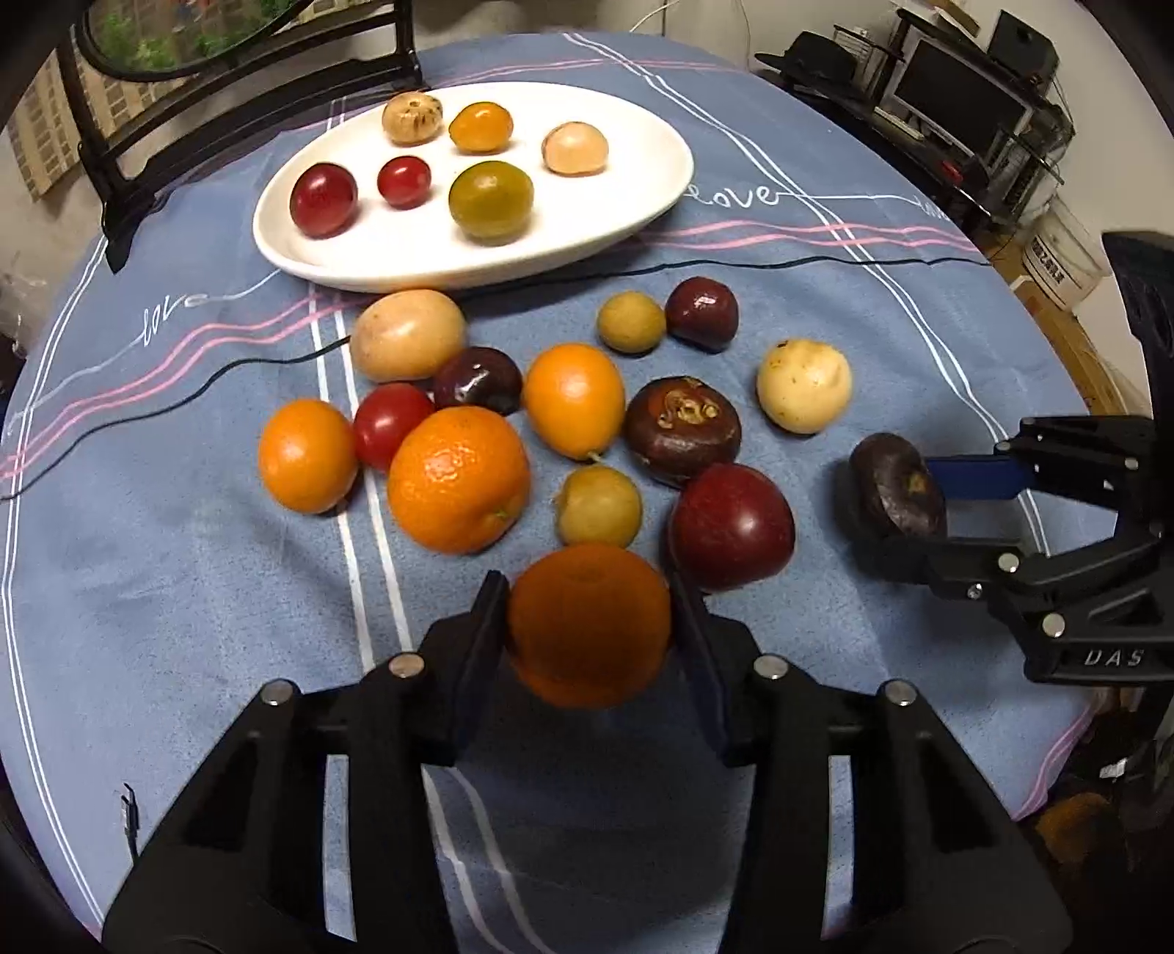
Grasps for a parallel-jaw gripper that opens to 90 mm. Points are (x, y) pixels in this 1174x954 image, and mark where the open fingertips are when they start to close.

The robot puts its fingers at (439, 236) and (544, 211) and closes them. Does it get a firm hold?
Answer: Yes

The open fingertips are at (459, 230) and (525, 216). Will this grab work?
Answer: No

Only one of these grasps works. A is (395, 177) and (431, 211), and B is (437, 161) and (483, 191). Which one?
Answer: A

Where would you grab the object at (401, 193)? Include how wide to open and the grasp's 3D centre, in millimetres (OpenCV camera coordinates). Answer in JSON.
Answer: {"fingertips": [[379, 231], [456, 167]], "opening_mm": 70, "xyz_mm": [-92, -149, 205]}

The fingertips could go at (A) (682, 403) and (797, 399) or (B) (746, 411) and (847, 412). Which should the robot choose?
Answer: B

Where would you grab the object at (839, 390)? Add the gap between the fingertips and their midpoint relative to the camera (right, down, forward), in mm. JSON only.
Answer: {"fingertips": [[725, 398], [855, 399]], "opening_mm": 64, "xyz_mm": [84, -27, 165]}

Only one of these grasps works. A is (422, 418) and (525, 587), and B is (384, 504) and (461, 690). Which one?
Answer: A

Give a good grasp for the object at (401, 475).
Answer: [[360, 532], [576, 459]]

